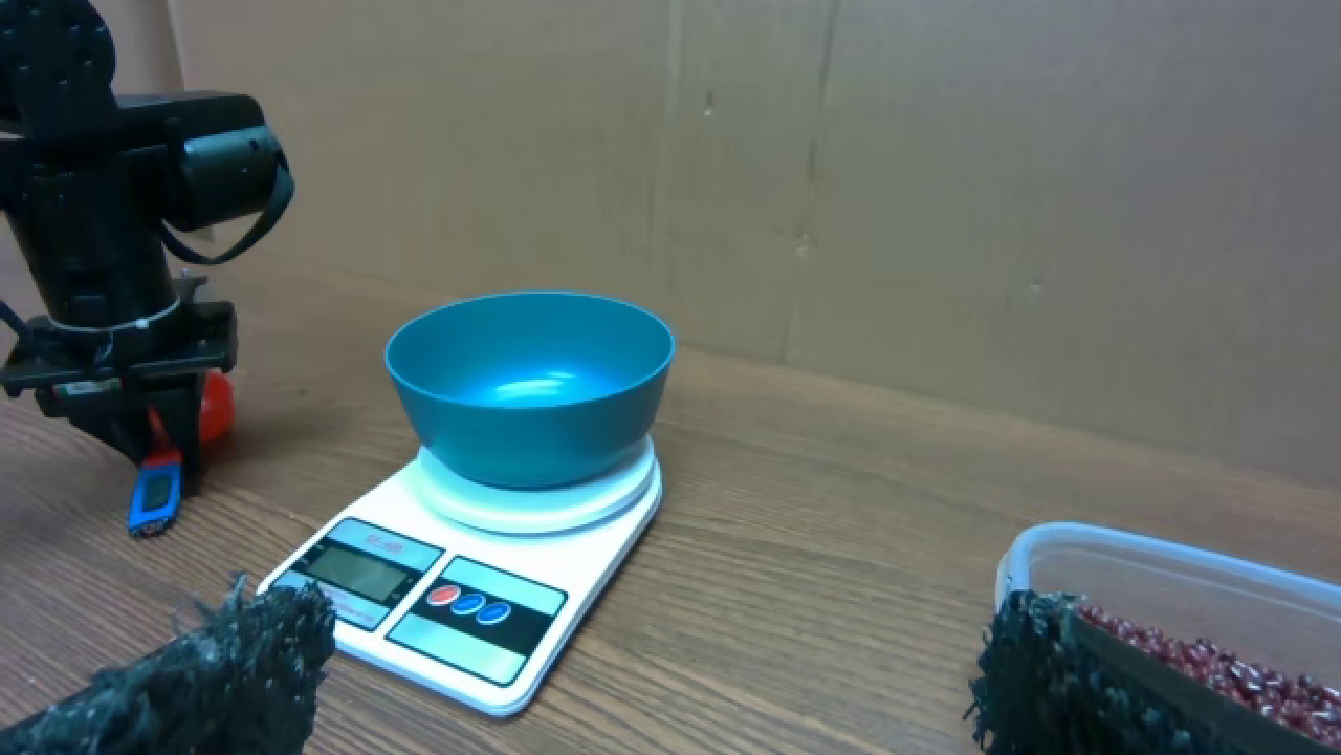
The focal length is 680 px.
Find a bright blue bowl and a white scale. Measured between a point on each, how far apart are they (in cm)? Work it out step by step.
Bright blue bowl: at (529, 370), depth ~ 47.7 cm
White scale: at (464, 567), depth ~ 34.2 cm
Offset in the image plane ~ 10.0 cm
Depth offset = 47.7 - 34.2 = 13.5 cm
Straight-line distance = sqrt(offset in the image plane**2 + depth offset**2) = sqrt(10.0**2 + 13.5**2) = 16.8 cm
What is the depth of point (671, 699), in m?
0.30
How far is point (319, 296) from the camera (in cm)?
76.0
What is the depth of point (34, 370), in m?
0.35
